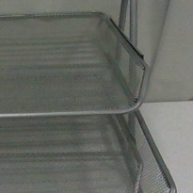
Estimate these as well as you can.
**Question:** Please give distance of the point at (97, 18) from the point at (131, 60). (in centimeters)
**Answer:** It comes to 21 centimeters.

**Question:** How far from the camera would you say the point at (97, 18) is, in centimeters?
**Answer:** Approximately 68 centimeters.

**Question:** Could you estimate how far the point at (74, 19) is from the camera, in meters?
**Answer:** It's roughly 0.68 meters from the lens.

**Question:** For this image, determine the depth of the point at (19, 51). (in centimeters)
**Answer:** Its depth is about 69 centimeters.

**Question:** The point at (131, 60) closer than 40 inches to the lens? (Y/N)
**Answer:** Y.

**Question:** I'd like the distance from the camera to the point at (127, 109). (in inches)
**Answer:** 15 inches from the camera.

